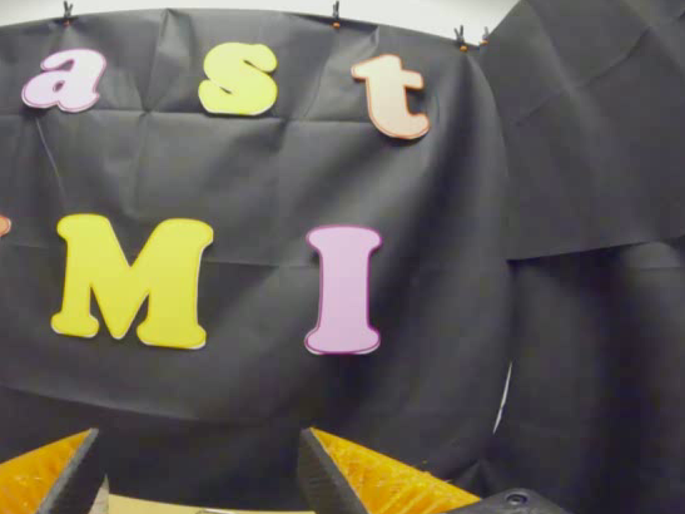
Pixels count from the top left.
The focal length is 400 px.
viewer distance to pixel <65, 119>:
77.8 cm
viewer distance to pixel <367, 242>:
89.9 cm
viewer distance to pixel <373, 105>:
95.8 cm
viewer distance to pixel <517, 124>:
92.4 cm
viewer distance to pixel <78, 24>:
81.7 cm
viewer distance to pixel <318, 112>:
93.7 cm
